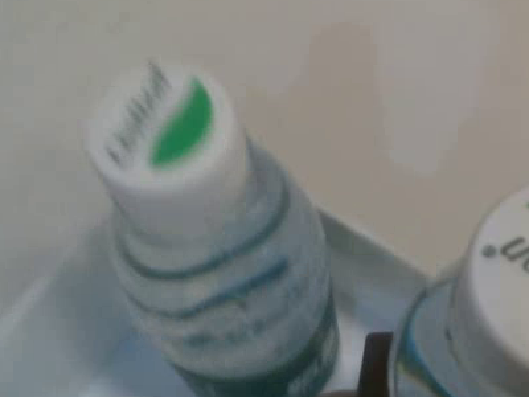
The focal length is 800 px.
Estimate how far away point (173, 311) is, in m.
0.215
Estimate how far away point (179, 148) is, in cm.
16.9
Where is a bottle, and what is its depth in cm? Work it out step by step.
Pixel: (221, 253)
Edge pixels: (116, 272), (311, 207)
Apparent span = sqrt((311 - 116)^2 + (272 - 207)^2) = 206 px
Physical span ≈ 5.5 cm
Distance from the camera = focal length * physical span / apparent span = 800 * 5.5 / 206 = 21.4 cm
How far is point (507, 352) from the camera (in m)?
0.125
